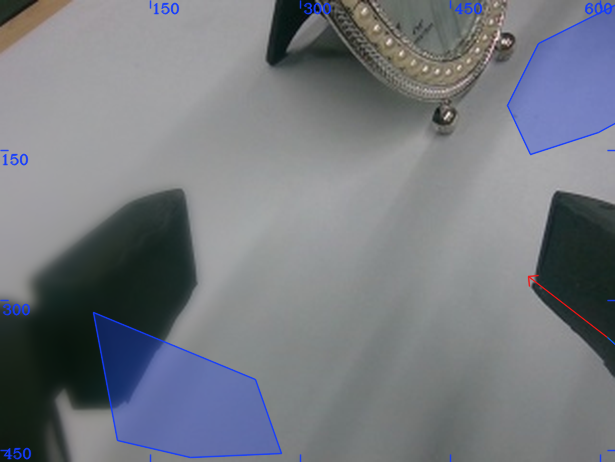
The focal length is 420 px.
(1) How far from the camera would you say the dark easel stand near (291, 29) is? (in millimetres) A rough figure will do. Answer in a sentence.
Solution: The camera is 233 millimetres from the dark easel stand near (291, 29).
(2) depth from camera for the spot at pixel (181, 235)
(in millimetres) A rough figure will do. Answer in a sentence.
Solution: The depth is 93 millimetres.
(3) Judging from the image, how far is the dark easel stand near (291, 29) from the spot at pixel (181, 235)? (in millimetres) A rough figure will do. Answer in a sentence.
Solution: I'd say 180 millimetres.
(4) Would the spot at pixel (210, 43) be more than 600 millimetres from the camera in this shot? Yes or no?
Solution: no
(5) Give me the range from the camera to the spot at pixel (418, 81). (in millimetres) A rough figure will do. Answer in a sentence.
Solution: I'd estimate 165 millimetres.
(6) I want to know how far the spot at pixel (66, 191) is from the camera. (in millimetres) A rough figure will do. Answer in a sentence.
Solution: It's 224 millimetres away.
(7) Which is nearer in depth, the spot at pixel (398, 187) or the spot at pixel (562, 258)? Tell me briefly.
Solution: The spot at pixel (562, 258), by the look of it.
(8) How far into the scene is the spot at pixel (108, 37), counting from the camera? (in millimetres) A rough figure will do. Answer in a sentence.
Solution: I'd say 305 millimetres.
